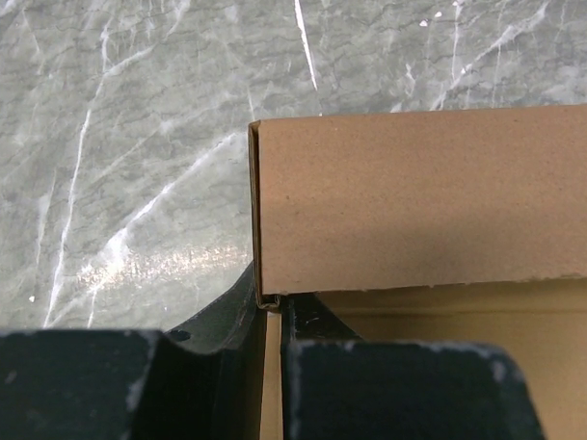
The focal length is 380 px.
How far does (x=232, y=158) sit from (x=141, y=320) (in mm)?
92

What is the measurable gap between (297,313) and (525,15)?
0.232 m

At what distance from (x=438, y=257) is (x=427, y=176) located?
0.069 ft

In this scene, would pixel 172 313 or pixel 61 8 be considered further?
pixel 61 8

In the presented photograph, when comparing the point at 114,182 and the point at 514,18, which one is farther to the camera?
the point at 514,18

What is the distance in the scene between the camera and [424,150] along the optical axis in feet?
0.322

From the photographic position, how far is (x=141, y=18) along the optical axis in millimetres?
208

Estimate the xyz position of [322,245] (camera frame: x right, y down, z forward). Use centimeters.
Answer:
(0.7, 0.6, 9.3)

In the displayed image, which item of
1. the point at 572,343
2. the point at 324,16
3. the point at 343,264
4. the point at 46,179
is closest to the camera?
the point at 343,264

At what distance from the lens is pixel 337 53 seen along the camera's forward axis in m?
0.209

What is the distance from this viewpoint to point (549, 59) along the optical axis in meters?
0.213

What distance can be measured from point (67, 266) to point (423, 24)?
23.0 centimetres

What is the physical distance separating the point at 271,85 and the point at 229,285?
108 millimetres

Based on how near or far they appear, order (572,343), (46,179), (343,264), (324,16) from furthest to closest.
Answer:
(324,16) > (46,179) > (572,343) > (343,264)

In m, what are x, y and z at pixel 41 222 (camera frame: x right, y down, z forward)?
(-0.126, 0.001, 0.187)

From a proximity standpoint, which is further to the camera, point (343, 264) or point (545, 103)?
point (545, 103)

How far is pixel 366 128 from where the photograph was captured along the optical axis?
0.102 metres

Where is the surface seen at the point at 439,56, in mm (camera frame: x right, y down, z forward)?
(82, -92, 211)

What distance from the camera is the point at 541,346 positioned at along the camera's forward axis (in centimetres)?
17.1

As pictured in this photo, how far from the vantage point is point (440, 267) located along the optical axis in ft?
0.293

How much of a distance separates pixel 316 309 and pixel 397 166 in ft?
0.138

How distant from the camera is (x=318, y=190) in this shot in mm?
98

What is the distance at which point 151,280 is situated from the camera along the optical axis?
0.602ft
